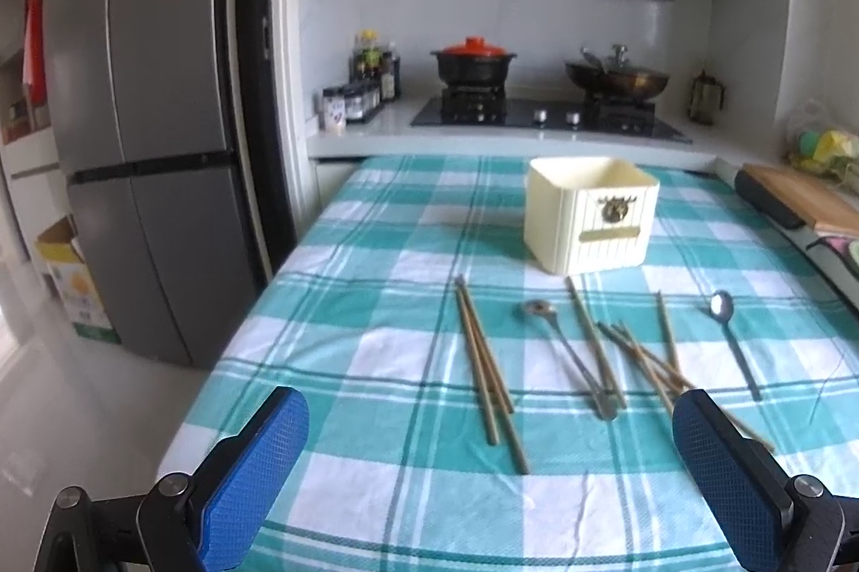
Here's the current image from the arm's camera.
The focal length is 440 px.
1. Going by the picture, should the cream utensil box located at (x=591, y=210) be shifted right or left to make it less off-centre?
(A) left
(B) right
A
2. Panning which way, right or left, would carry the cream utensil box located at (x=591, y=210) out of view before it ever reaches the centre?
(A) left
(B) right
A
